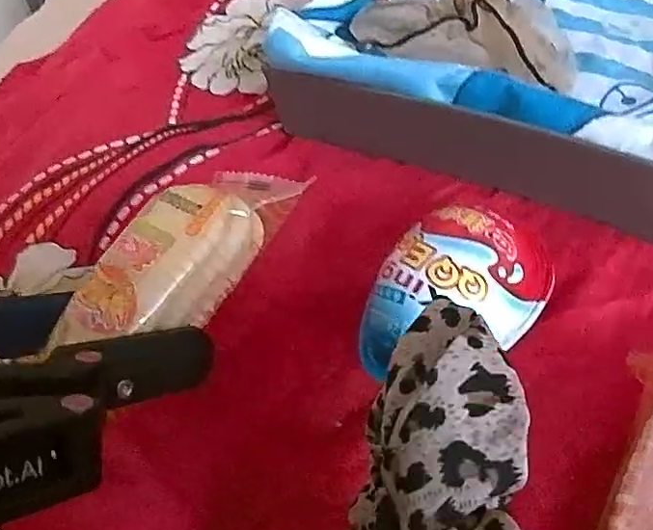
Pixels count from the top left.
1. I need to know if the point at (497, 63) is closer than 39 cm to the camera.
yes
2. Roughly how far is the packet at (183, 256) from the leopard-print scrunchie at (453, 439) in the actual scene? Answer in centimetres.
10.7 cm
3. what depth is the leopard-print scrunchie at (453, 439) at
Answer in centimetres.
8.8 cm
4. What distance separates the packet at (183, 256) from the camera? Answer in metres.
0.170 m
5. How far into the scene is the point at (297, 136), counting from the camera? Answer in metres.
0.285 m
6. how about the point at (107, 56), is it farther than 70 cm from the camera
no
